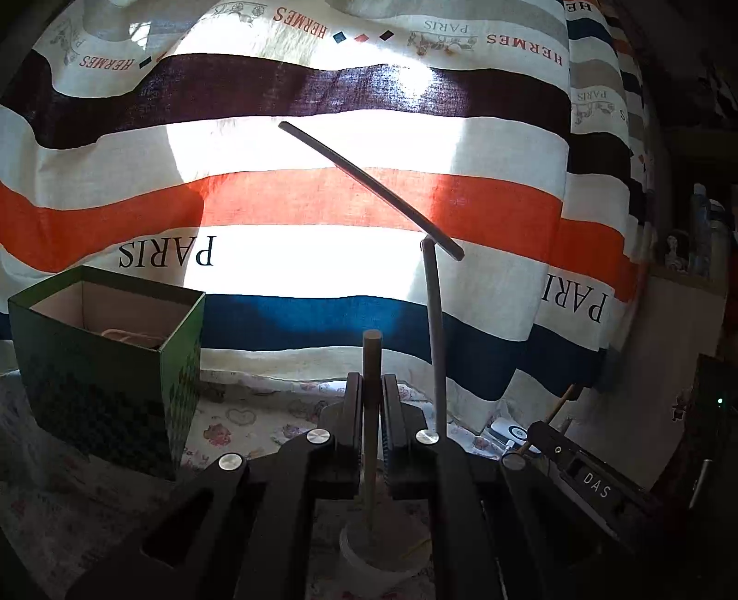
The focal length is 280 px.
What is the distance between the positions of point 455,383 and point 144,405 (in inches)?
11.14

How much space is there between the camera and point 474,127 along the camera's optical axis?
0.221 meters

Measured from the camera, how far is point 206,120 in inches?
6.95

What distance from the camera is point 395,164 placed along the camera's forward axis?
0.859 feet

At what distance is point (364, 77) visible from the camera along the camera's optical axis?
0.761 ft

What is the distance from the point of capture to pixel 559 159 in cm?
19.6

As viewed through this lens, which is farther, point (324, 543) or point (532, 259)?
point (324, 543)

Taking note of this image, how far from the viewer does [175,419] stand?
17.8 centimetres

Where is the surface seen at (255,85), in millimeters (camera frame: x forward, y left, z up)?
(189, 105, 209)

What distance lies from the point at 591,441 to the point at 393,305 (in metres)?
0.379

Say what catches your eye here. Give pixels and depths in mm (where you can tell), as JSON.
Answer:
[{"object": "thick chopstick", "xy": [371, 369]}, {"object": "white cup", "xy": [369, 561]}, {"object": "patterned tablecloth", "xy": [240, 418], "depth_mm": 282}, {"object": "desk lamp", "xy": [434, 323], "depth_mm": 261}]

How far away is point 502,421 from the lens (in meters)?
0.408

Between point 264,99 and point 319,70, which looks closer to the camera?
point 264,99

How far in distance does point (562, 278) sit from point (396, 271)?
0.211m

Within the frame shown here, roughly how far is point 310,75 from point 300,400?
384mm

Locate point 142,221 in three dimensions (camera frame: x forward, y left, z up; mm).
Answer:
(206, 222, 86)

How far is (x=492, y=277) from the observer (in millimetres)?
240

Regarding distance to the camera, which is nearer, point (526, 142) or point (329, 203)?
point (526, 142)
